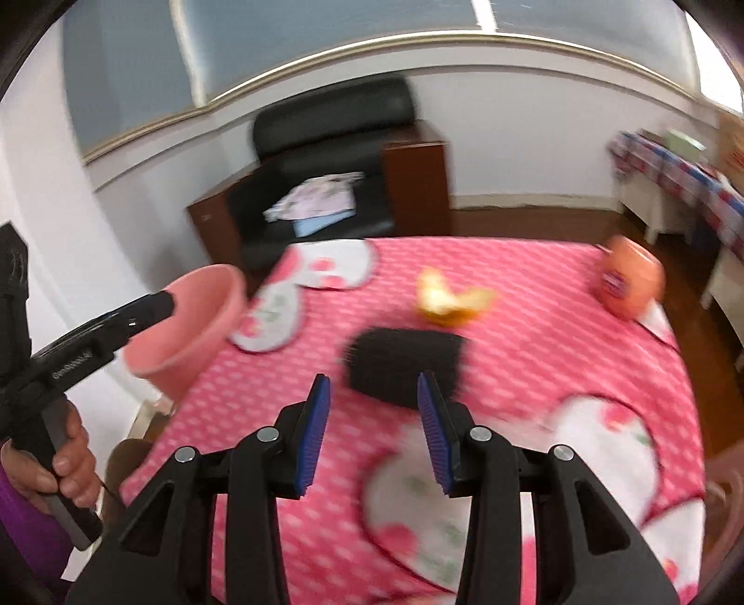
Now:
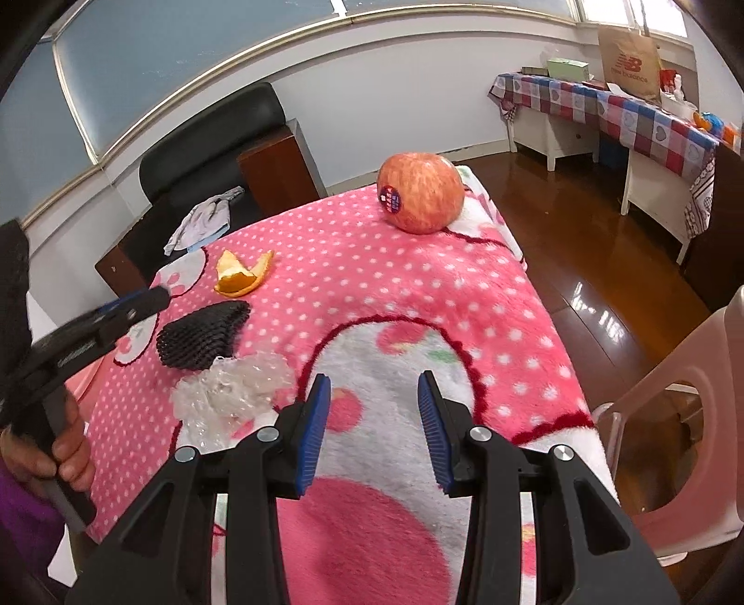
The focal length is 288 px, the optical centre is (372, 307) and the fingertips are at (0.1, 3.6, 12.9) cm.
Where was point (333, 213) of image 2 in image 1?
[537, 263]
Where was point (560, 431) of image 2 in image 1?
[688, 501]
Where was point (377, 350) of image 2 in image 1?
[600, 425]
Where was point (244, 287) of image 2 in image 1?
[458, 319]
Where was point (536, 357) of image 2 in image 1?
[690, 450]
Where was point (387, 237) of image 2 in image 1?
[597, 313]
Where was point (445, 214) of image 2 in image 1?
[644, 310]
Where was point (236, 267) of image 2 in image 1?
[446, 292]
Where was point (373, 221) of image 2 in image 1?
[581, 289]
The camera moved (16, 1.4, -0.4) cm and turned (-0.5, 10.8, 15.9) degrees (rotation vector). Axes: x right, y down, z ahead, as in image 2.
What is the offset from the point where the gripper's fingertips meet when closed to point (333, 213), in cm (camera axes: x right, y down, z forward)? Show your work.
In image 1: (537, 263)
Lens distortion: too large to triangulate
Depth ≈ 32.7 cm
Right of the camera ≈ -4.6 cm
Down from the camera ≈ -11.1 cm
Offset = (right, down, depth) - fingertips = (-4.6, -11.1, 32.7) - (0.1, 3.6, 12.9) = (-4.7, -14.7, 19.8) cm
Between the fingers? no
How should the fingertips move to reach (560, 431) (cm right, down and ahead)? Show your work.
In image 1: (688, 501)
Lens distortion: too large to triangulate
Depth ≈ 11.1 cm
Right of the camera ≈ 9.4 cm
Down from the camera ≈ 6.2 cm
Offset = (right, down, depth) - fingertips = (9.4, 6.2, 11.1) - (0.1, 3.6, 12.9) = (9.3, 2.6, -1.8) cm
Between the fingers? no
